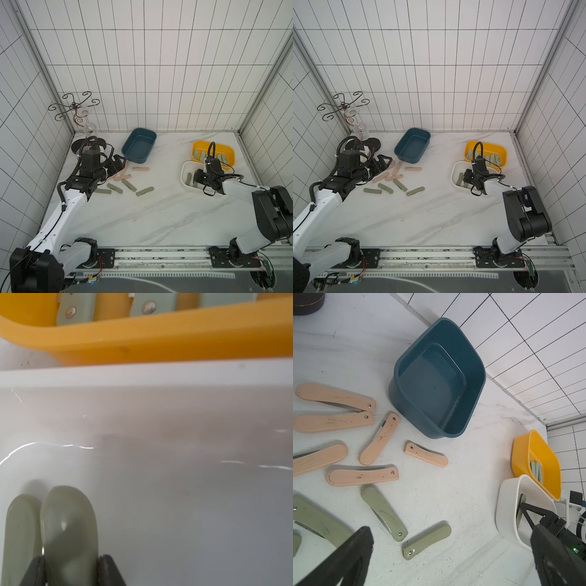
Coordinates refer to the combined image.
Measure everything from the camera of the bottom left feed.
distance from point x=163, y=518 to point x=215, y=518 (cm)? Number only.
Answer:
2.1
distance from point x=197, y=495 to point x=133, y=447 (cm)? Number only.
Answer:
3.4
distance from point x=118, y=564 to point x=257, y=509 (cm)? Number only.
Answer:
6.2
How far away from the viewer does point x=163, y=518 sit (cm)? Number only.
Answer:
11.5
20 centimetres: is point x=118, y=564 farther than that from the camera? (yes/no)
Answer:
no
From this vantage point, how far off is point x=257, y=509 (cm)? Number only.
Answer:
11.4
